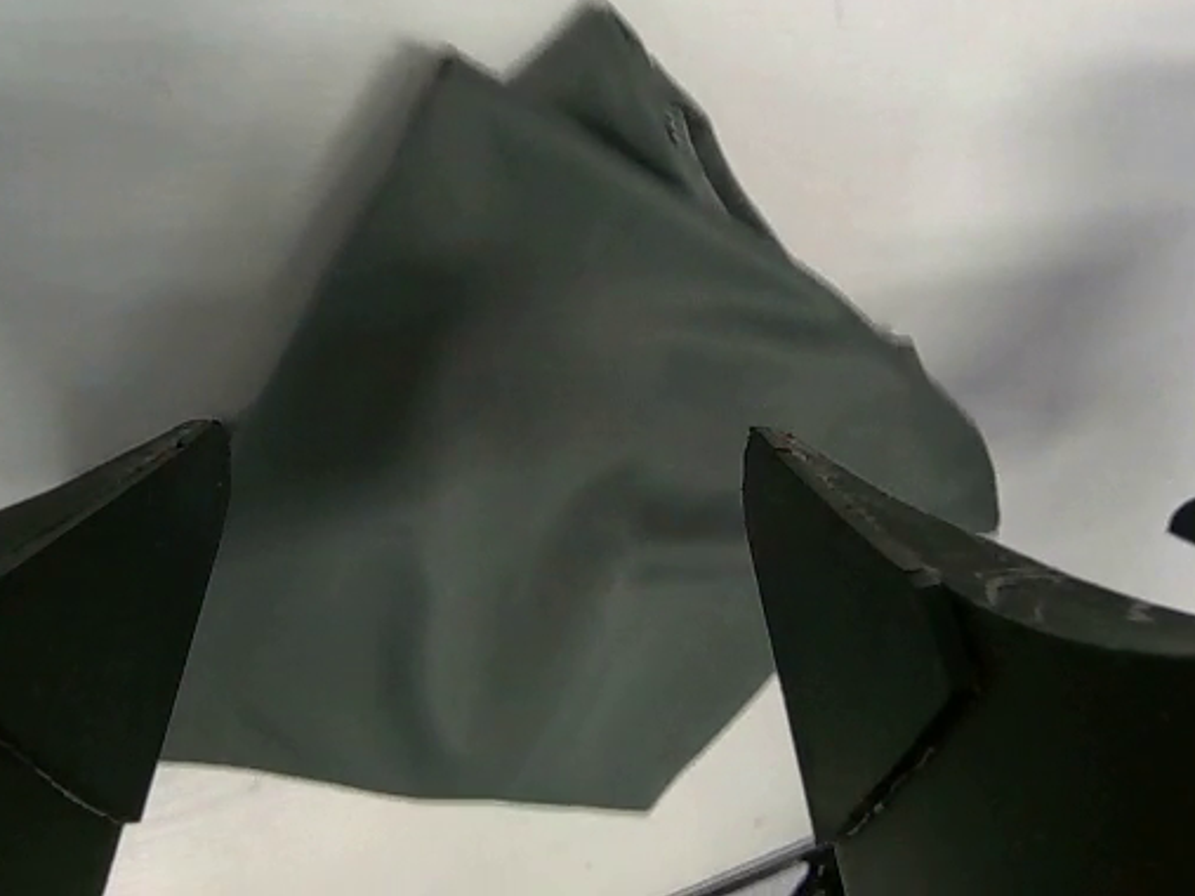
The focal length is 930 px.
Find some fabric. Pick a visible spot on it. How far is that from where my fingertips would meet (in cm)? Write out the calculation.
Where the fingertips would meet: pixel (481, 446), depth ~ 14.9 cm
Fabric: pixel (482, 593), depth ~ 25.8 cm
Forward = object depth - fingertip depth = 25.8 - 14.9 = 10.9 cm
Right of the fingertips ~ -0.4 cm
Down from the fingertips ~ 5.3 cm
Total distance = sqrt(forward**2 + right**2 + down**2) = sqrt(10.9**2 + (-0.4)**2 + 5.3**2) = 12.1 cm
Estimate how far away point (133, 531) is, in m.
0.114
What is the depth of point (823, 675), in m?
0.110
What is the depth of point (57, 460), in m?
0.214
